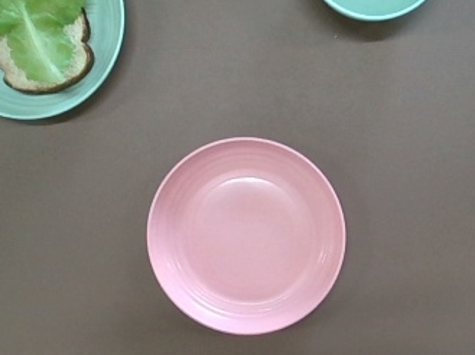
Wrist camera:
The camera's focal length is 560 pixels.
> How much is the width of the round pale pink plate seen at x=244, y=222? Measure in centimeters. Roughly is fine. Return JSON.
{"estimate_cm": 20}
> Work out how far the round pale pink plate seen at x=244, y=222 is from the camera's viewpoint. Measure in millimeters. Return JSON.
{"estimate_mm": 576}
